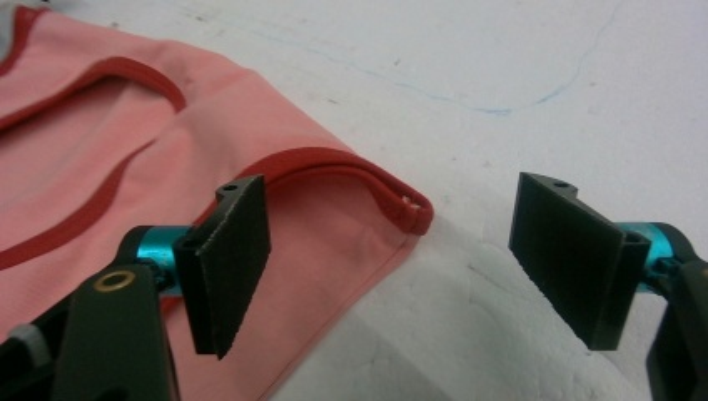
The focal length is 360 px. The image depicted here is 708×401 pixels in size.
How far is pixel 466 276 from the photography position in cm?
11.8

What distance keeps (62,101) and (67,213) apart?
88 millimetres

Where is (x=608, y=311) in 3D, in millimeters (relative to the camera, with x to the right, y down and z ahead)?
(48, 21, 67)

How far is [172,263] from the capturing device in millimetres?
73

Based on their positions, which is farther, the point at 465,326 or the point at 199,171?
the point at 199,171

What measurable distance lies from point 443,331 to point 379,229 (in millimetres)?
40

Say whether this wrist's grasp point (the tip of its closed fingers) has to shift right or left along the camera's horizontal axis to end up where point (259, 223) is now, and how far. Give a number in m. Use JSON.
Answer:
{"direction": "left", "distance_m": 0.033}

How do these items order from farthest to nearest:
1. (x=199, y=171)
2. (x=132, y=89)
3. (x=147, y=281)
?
(x=132, y=89) → (x=199, y=171) → (x=147, y=281)

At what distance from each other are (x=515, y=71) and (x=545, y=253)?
0.369 ft

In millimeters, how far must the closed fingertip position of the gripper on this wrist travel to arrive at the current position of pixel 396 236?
18

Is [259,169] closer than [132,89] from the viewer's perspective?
Yes

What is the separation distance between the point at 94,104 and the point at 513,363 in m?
0.239

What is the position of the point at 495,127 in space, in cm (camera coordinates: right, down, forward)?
(5.8, -3.0, 14.9)

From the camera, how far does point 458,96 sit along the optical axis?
0.162m

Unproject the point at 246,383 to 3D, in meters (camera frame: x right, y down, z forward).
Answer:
(-0.033, 0.056, 0.110)

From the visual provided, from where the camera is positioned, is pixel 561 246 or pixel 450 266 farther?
pixel 450 266

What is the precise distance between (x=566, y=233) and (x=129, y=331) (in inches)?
3.21

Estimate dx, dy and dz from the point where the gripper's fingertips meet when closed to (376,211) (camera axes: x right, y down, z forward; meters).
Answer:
(-0.001, -0.002, 0.019)

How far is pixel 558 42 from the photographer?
17.0 cm

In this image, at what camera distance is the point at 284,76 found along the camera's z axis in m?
0.193

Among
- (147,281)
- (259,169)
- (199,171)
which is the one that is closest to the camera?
(147,281)

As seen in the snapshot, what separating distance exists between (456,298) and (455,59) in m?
0.118

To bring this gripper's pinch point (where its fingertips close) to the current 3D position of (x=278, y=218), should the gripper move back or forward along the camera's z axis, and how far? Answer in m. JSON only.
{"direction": "forward", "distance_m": 0.020}

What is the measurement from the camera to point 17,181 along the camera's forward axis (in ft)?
0.605

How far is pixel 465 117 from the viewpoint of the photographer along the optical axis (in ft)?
0.508

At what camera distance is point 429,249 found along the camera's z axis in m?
0.125

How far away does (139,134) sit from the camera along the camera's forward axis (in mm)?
181
